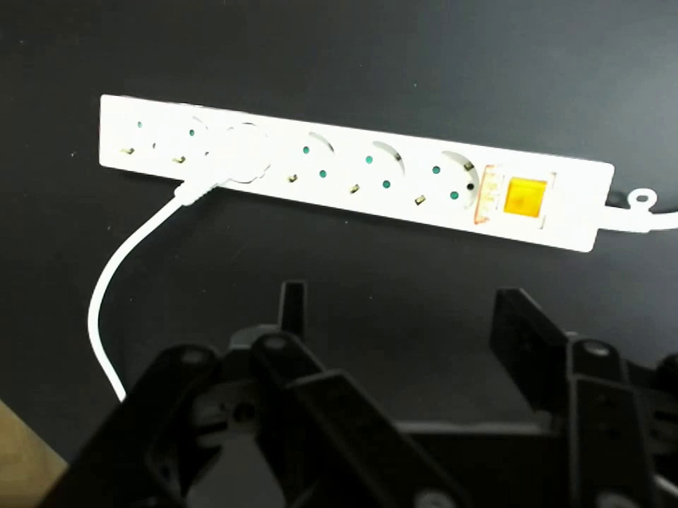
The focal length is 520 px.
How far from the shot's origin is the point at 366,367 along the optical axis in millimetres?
383

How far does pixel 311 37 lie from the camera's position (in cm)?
34.5

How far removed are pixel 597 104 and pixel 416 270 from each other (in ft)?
0.481

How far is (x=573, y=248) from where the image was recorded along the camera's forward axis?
0.987 feet

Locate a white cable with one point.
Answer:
[104, 281]

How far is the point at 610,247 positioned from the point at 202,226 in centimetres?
27.9

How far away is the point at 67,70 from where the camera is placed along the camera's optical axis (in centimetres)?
39.3

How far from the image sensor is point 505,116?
0.327 metres

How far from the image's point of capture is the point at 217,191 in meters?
0.384

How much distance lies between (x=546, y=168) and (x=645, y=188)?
6.7 cm

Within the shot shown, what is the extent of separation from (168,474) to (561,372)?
0.292 ft

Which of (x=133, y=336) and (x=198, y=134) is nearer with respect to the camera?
(x=198, y=134)

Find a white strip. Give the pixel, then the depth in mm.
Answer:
(570,205), 297 mm

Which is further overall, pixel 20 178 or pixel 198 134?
pixel 20 178

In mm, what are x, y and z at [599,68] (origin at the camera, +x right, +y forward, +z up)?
(150, 310, 107)

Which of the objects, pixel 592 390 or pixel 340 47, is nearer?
pixel 592 390

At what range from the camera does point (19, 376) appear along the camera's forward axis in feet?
1.538

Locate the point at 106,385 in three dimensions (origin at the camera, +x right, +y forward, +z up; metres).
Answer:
(-0.205, 0.446, -0.117)

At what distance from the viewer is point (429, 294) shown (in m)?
0.361
